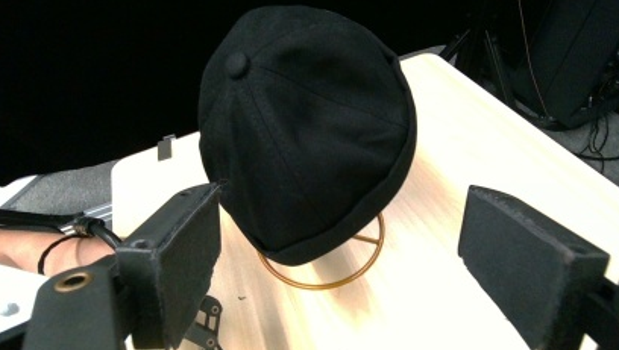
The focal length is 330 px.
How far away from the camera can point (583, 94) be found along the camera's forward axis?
1.193m

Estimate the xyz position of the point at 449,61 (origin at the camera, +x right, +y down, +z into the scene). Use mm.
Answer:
(654, -530, 1538)

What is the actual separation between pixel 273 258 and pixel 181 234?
0.577ft

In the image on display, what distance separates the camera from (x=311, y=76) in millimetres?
207

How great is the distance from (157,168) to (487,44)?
1407 millimetres

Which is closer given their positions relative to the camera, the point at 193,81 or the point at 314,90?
the point at 314,90

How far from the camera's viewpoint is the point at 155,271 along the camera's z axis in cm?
6.4

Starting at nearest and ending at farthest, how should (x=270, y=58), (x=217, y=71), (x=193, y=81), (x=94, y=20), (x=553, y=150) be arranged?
(x=270, y=58) → (x=217, y=71) → (x=553, y=150) → (x=94, y=20) → (x=193, y=81)

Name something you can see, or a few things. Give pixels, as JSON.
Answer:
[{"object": "brass wire ring", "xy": [320, 271]}]

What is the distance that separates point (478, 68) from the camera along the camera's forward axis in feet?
4.890

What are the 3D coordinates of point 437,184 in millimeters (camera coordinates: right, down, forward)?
(166, 12, 427)

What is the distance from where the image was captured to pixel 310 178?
0.654ft

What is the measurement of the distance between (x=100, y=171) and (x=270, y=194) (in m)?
1.448

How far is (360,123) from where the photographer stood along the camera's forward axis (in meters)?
0.216

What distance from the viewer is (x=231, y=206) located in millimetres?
238

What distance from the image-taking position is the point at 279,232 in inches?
8.77

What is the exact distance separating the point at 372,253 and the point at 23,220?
128.2 centimetres

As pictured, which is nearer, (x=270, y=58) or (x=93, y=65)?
(x=270, y=58)
